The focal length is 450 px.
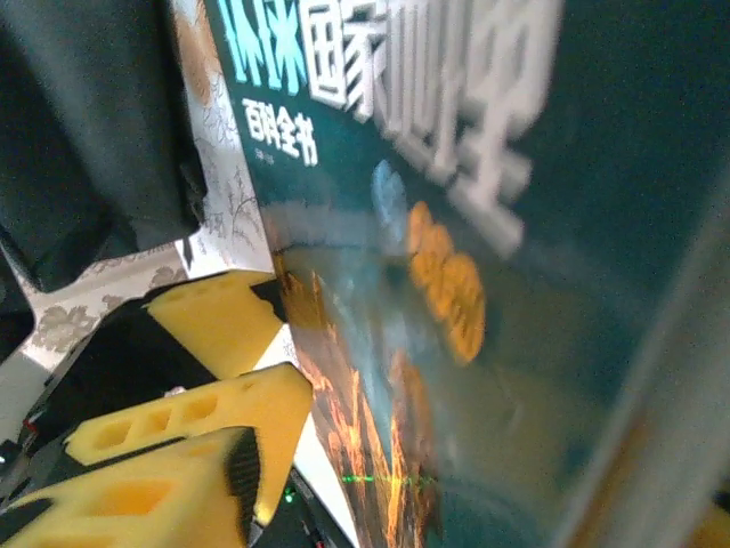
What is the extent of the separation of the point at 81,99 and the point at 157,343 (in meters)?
0.113

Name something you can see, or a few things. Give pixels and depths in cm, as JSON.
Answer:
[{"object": "student bag", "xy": [80, 126], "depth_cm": 20.4}]

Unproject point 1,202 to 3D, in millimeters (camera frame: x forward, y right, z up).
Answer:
(210, -175, 34)

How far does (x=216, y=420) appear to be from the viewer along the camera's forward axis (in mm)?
116

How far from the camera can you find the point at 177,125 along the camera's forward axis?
0.779 feet

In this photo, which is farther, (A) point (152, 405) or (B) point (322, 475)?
(B) point (322, 475)

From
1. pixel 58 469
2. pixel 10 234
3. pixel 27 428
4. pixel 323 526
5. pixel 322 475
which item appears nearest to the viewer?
pixel 58 469

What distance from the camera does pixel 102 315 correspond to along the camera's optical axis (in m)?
0.574

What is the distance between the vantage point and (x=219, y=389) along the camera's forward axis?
127mm

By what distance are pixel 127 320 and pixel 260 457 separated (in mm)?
131

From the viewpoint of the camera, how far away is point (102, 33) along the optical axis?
7.07 inches

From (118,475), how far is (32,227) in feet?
0.715

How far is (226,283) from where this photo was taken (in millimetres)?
198

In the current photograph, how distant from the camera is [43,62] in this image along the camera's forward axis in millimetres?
176

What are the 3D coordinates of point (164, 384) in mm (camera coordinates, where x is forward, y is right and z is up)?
(202, -93, -50)

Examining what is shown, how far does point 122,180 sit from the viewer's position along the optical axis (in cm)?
24.0

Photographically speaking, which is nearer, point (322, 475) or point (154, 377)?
point (154, 377)

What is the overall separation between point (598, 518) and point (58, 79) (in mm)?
233
